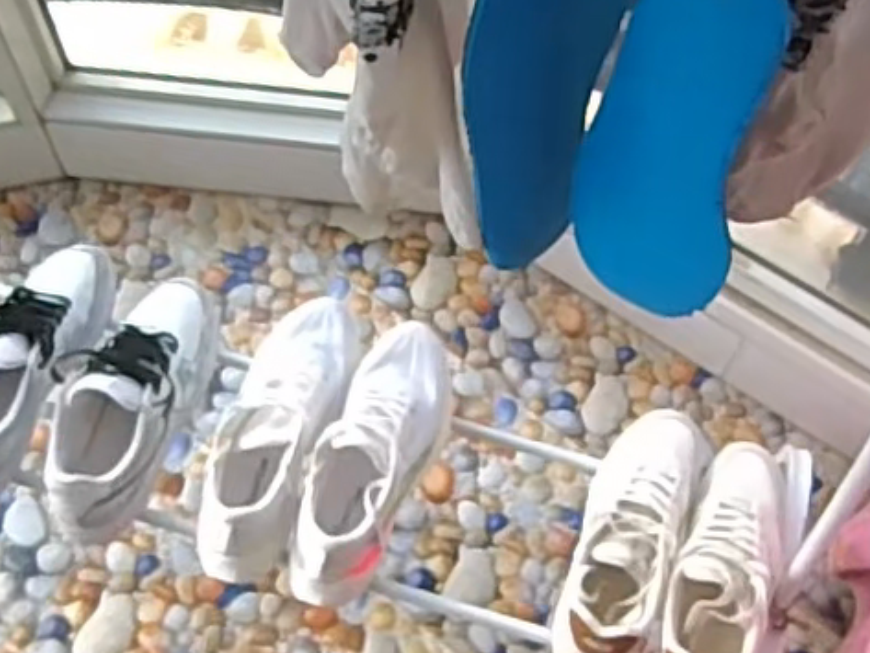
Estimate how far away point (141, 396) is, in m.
1.062
